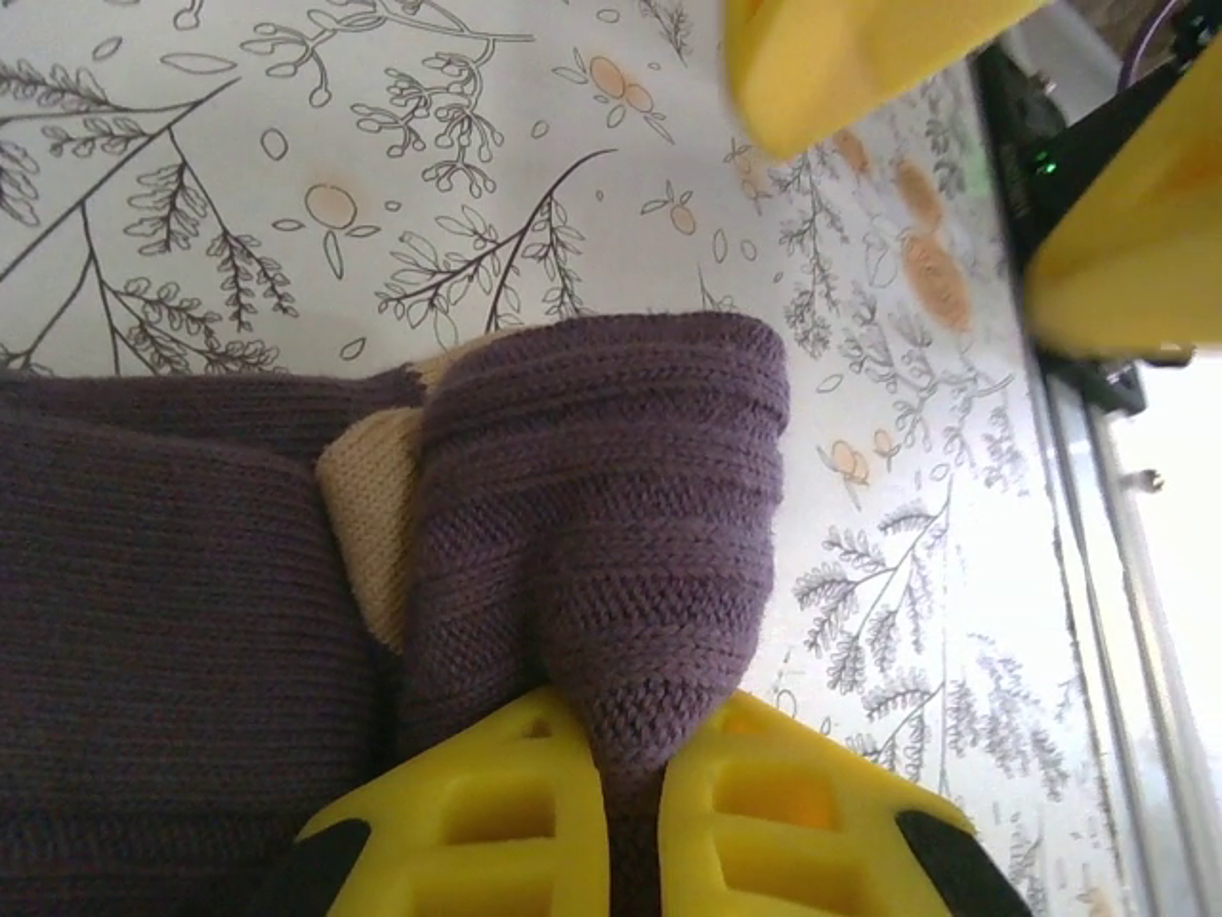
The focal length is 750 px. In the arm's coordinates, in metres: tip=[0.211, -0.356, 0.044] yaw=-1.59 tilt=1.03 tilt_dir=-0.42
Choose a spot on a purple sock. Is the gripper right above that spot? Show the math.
Purple sock: at (611, 518)
Going straight down, the gripper lands at: (631, 732)
Error right in the image: about -0.015 m
Error up in the image: about 0.020 m
Image right, in the arm's axes = (cos(yaw), sin(yaw)) = (cos(-1.59), sin(-1.59)) = (-0.019, -1.000)
Image up, in the arm's axes = (-sin(yaw), cos(yaw)) = (1.000, -0.019)
Move = error right * image right + error up * image up = -0.015 * (-0.019, -1.000) + 0.020 * (1.000, -0.019) = (0.020, 0.015) m
New position = tip + move = (0.211, -0.356) + (0.020, 0.015) = (0.231, -0.341) m
Distance to move = sqrt(0.020^2 + 0.015^2) = 0.025 m
Lined up (within 0.02 m)? 0.025 >= 0.02, so no
